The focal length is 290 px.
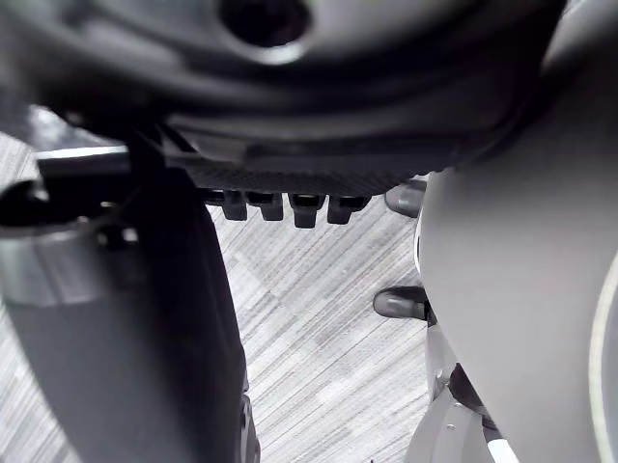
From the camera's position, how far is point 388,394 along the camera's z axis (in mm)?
675

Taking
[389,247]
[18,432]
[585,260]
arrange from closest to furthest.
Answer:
[585,260]
[389,247]
[18,432]

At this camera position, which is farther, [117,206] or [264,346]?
[264,346]

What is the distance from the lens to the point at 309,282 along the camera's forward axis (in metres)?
0.63

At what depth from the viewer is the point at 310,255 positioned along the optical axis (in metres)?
0.62

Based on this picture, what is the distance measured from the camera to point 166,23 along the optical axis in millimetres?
38

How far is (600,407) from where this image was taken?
6.2cm

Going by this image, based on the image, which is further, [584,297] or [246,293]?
[246,293]

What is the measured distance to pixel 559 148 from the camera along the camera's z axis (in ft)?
0.21

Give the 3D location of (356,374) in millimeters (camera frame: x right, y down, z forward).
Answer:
(98, 322, 675)

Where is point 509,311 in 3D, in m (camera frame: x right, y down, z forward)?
(0.052, 0.020, 0.077)

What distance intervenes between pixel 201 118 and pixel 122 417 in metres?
0.05

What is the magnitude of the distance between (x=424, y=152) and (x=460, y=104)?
0.42 inches

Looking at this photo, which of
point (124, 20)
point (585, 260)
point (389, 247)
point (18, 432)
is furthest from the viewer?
point (18, 432)

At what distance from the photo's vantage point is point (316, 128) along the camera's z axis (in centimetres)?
5.1

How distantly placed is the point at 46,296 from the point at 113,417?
25 mm

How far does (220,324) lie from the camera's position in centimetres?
6.5

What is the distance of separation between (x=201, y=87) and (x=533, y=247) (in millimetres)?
79

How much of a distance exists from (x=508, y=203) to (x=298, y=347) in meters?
0.67

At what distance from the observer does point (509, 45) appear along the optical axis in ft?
0.14

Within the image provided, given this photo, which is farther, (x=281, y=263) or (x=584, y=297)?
(x=281, y=263)

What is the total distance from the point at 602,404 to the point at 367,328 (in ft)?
1.98

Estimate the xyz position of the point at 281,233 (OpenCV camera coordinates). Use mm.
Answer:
(-70, -4, 620)
